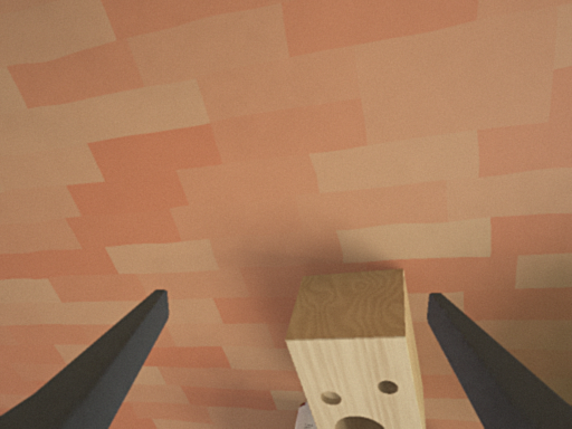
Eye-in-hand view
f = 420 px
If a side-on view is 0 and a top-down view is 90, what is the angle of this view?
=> 57 degrees
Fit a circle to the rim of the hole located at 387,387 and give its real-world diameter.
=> 1 centimeter
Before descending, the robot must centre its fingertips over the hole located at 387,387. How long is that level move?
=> 9 centimeters
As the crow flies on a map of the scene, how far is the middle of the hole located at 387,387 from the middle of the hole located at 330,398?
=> 3 centimeters
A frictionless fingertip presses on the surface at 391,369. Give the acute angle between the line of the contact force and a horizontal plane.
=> 90 degrees
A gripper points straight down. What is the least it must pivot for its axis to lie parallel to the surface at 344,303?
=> 0 degrees
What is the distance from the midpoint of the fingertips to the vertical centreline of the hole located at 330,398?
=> 10 centimeters
